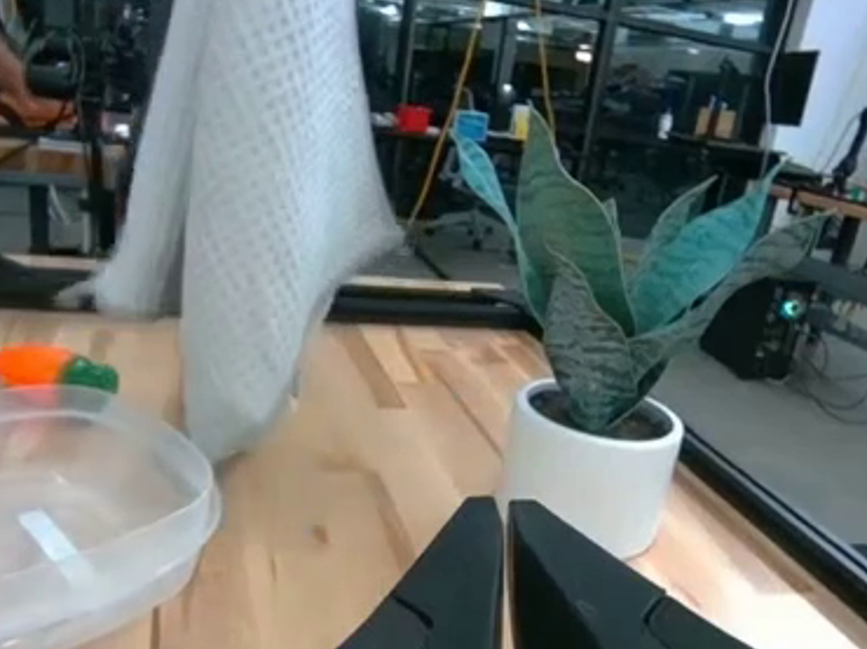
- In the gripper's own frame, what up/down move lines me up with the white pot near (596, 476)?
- Down: 12.9 cm
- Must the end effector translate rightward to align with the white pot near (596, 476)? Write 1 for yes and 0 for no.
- 1
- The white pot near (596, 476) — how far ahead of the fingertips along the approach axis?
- Roughly 27.7 cm
